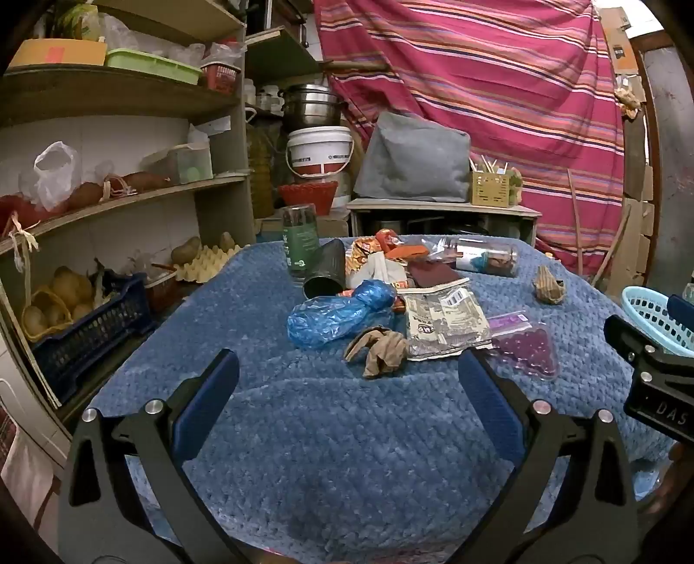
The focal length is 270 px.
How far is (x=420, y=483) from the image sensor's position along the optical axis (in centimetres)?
13.1

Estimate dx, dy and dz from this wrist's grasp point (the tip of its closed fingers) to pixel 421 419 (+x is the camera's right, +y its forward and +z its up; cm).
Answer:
(5.8, 5.1, -7.7)

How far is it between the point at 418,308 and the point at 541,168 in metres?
1.401

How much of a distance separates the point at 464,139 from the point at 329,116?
596 mm

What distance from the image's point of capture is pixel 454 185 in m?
0.947

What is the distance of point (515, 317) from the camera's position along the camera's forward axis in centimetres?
27.7

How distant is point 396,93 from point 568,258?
4.435 feet

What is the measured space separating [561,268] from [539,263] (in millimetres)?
53

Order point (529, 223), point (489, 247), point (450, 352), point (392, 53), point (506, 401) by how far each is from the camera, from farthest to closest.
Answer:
point (392, 53) > point (529, 223) > point (489, 247) > point (450, 352) > point (506, 401)

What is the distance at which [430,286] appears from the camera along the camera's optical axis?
13.86 inches

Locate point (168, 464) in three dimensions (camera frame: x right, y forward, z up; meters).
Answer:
(-0.044, 0.042, -0.046)

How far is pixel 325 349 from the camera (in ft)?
0.896

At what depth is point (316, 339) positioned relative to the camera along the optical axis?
0.265 m

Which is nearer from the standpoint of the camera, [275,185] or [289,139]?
[289,139]

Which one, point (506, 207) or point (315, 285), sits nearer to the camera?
point (315, 285)

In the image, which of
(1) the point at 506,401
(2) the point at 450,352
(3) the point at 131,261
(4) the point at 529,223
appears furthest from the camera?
(4) the point at 529,223

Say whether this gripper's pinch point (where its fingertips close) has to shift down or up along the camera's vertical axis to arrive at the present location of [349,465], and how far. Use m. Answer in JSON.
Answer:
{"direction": "down", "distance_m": 0.095}

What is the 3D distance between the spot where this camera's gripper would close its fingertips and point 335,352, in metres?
0.148

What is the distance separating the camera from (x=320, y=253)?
38.2 cm

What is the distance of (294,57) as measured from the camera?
2.972 feet

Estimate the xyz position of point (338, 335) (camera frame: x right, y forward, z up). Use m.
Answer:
(-0.008, 0.268, -0.060)

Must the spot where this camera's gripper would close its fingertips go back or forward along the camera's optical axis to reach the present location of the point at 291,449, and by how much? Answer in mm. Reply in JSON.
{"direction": "forward", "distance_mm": 33}

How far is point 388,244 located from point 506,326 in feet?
0.931

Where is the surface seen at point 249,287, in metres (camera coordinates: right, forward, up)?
(-0.165, 0.433, -0.019)

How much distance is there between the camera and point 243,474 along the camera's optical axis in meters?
0.140

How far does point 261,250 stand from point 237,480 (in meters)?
0.534

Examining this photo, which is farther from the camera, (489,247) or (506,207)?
(506,207)
